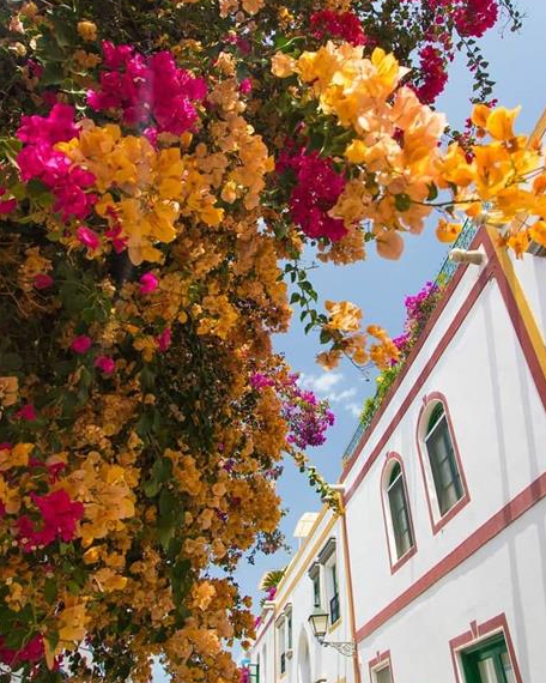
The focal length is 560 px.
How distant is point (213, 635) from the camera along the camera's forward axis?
2.03 meters

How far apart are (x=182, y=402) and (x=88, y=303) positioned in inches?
37.3

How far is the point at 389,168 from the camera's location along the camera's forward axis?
114 centimetres

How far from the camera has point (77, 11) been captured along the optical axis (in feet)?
5.70

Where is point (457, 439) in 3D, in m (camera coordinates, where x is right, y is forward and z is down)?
(2.11, 6.32, 1.12)

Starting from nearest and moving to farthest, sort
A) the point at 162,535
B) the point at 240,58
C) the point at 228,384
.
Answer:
the point at 162,535, the point at 240,58, the point at 228,384

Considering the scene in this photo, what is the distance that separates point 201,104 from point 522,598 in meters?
4.87

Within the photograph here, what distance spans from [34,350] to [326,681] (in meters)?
10.8

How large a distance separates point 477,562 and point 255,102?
5.17 meters

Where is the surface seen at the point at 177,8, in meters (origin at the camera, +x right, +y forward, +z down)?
(-0.33, 2.04, -1.14)

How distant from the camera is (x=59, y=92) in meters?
1.72

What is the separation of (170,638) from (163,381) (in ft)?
3.26

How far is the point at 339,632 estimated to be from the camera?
10.0m

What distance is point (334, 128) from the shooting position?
1.31 meters

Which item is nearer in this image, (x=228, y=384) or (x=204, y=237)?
(x=204, y=237)

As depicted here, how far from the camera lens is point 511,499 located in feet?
17.1

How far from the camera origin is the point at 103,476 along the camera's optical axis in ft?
4.96

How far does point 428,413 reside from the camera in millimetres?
7296

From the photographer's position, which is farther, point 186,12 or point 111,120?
point 186,12

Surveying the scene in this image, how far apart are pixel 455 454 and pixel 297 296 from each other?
445cm

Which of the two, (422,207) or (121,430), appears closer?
(422,207)

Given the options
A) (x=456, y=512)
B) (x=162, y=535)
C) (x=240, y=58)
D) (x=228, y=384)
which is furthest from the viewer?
(x=456, y=512)

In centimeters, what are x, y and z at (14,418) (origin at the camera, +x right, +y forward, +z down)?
(-72, 155, 22)
